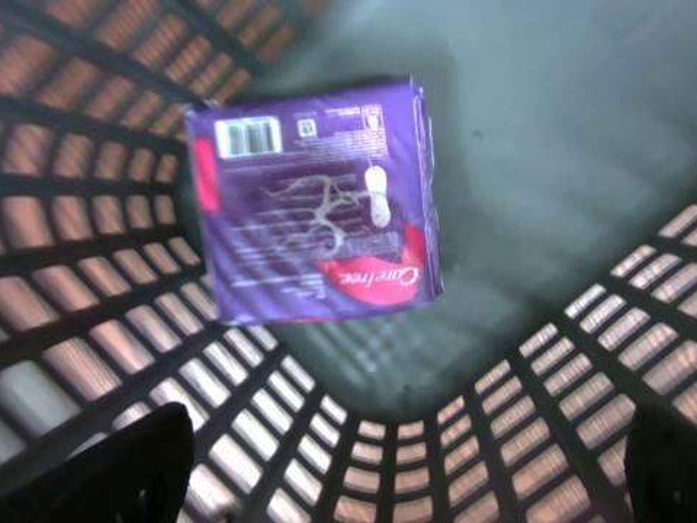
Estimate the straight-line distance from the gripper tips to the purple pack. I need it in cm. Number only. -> 17.5
